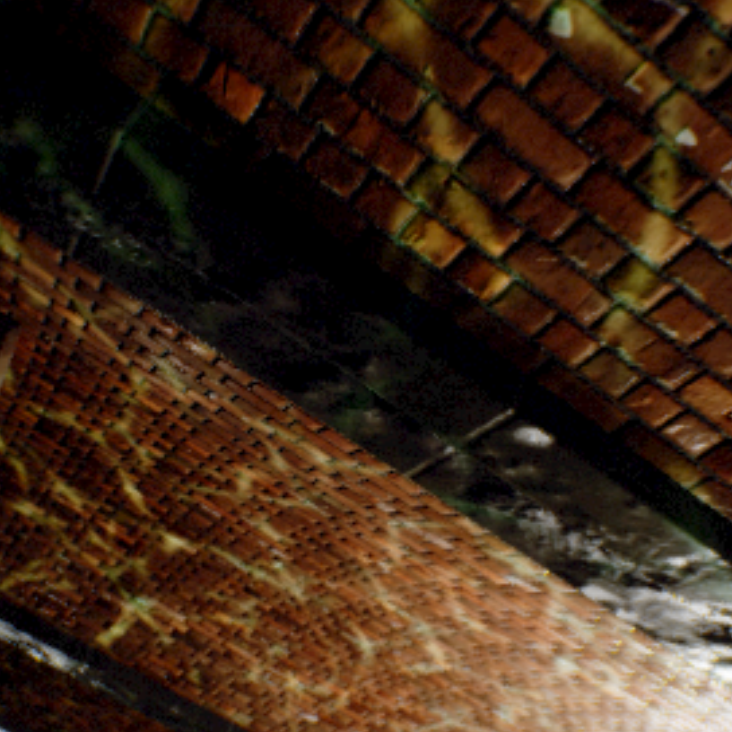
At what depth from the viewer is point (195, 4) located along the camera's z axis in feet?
6.70

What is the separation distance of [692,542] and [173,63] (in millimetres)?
1960

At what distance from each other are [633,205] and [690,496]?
3.23ft

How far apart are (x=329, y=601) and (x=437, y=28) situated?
372 cm

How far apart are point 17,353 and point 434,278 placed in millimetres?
2474

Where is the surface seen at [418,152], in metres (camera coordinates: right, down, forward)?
(0.12, -0.51, 2.15)

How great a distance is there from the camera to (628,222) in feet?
7.08

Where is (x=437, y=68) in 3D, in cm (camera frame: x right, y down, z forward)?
(16, -66, 203)

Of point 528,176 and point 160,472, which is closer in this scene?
point 528,176

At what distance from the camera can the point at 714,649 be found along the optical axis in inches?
118

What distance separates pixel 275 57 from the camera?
2.08m

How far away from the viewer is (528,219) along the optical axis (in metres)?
2.20

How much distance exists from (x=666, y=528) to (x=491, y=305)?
87 centimetres

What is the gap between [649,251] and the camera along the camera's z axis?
7.19 ft

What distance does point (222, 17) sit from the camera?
6.72 ft

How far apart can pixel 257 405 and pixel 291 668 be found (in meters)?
3.22

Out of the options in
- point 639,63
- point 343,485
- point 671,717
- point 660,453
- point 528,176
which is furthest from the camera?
point 671,717

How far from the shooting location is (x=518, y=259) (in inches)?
89.7

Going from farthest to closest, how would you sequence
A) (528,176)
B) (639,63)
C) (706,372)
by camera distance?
(706,372) > (528,176) > (639,63)

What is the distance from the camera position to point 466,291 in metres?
2.36

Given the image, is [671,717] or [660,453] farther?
[671,717]

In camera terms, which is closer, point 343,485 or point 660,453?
point 660,453

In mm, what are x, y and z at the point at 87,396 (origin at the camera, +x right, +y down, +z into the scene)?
(-1351, 163, 4094)
